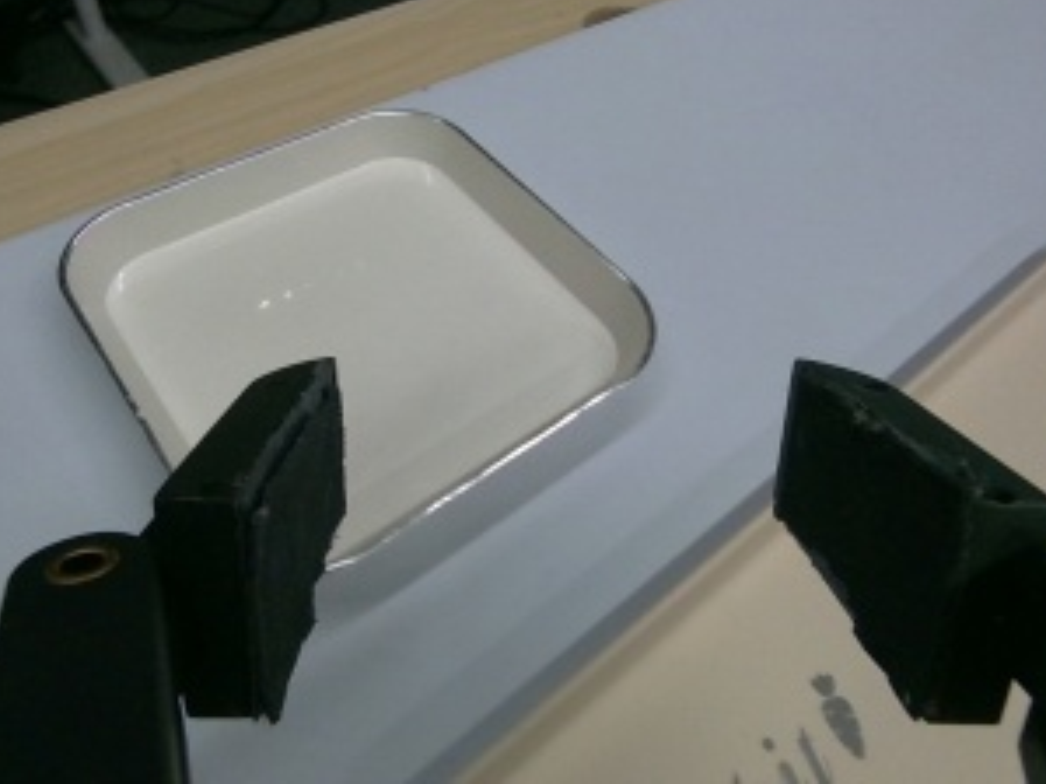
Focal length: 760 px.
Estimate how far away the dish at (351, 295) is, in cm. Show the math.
True span ~ 15.4 cm
Edge pixels: (152, 433), (537, 197)
Span in pixels = sqrt((537 - 152)**2 + (433 - 197)**2) = 452 px
Depth = focal length * true span / span in pixels = 760 * 15.4 / 452 = 25.9 cm
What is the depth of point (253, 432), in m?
0.08
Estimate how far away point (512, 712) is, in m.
0.19
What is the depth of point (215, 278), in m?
0.27
